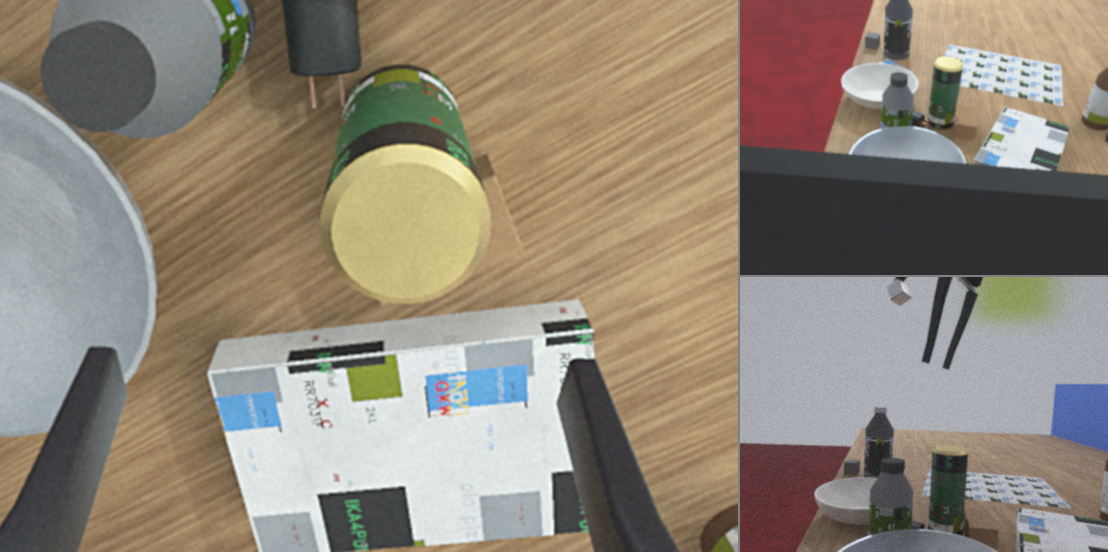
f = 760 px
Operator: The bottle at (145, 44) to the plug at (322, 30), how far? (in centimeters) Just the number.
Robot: 9.9
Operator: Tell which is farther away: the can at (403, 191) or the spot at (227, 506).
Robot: spot at (227, 506)
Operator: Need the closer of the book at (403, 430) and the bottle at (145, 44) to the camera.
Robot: bottle
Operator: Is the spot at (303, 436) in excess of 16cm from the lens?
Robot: yes
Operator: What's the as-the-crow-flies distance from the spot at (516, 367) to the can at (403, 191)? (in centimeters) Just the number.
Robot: 17.3
